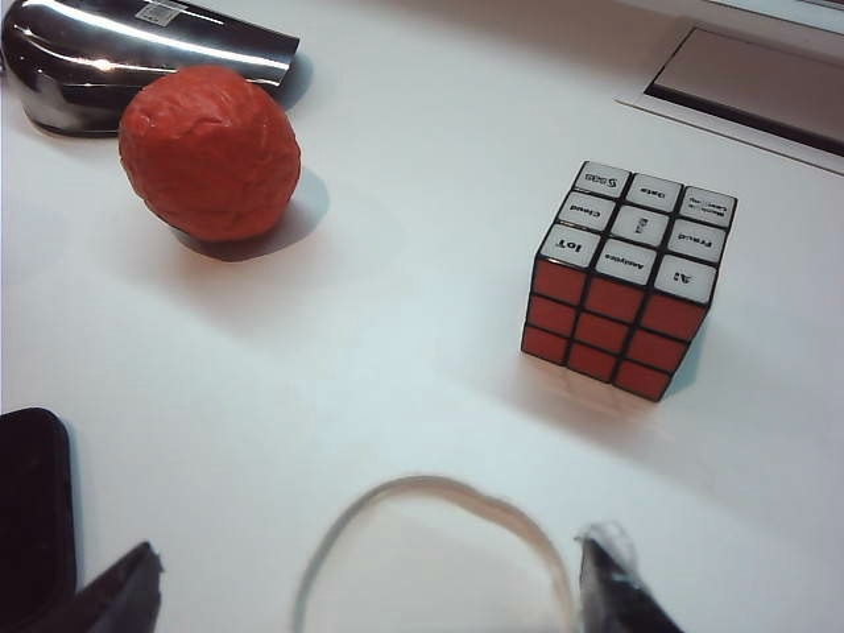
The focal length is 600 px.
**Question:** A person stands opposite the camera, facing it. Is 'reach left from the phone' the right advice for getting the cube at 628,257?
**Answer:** yes

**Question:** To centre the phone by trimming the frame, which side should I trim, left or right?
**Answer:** right

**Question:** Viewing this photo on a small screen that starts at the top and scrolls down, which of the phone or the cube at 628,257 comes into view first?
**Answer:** the cube

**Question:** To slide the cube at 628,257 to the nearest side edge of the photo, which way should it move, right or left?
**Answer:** right

